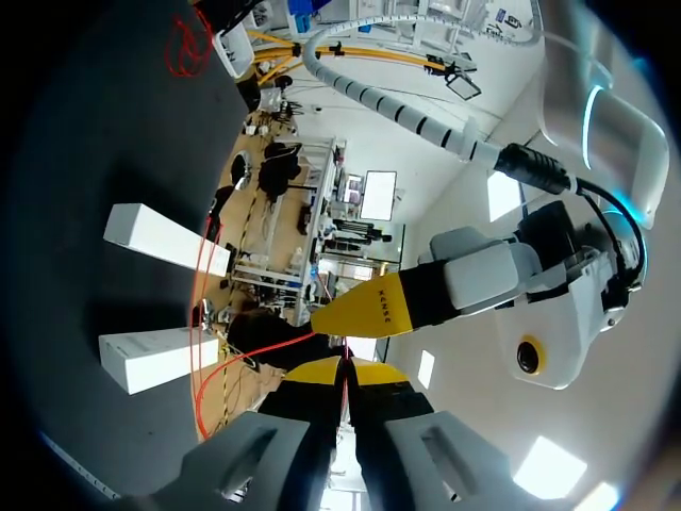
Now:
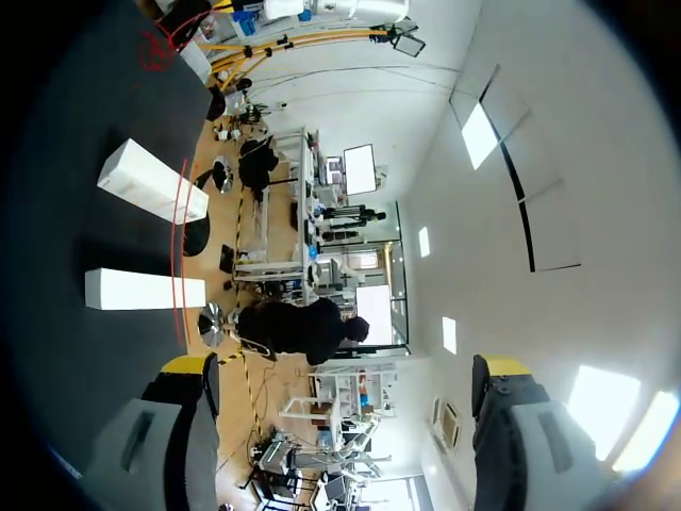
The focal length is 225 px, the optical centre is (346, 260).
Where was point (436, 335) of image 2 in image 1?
[413, 366]
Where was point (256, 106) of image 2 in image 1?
[291, 104]
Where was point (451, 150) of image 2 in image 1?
[472, 194]
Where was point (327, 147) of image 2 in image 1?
[351, 162]
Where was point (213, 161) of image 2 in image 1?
[235, 155]
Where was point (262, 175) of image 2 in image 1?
[281, 183]
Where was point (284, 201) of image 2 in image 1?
[296, 204]
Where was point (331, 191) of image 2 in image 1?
[344, 202]
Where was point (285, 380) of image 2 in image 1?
[259, 379]
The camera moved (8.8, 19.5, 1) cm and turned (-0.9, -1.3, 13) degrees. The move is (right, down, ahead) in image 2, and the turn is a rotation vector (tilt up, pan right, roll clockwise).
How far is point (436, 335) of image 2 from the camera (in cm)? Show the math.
Same point in image 1: (413, 366)
Lens distortion: too large to triangulate
Depth by eye ≈ 399.8 cm
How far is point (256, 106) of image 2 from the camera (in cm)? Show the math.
Same point in image 1: (291, 104)
Lens distortion: too large to triangulate
Depth by eye ≈ 224.0 cm
